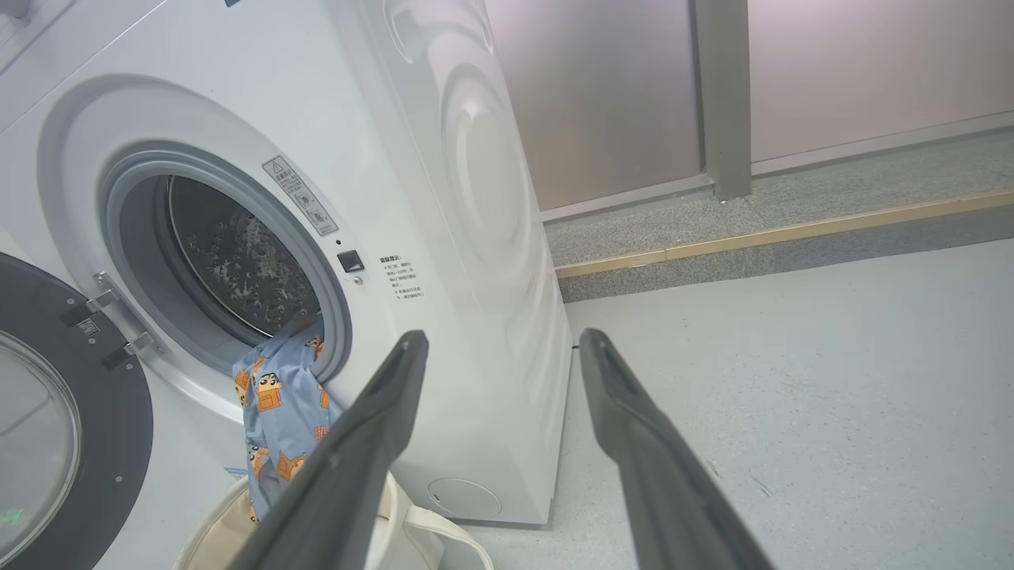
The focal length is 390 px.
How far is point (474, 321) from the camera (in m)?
0.424
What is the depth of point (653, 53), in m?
1.029
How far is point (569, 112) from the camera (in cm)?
113.3
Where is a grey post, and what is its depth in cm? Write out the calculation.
Location: (720, 95)
Endpoints: (696, 101), (750, 99)
Apparent size = sqrt((750 - 696)**2 + (101 - 99)**2) = 54 px
Real size ~ 13.3 cm
Depth = focal length * real size / apparent size = 390 * 13.3 / 54 = 96.1 cm
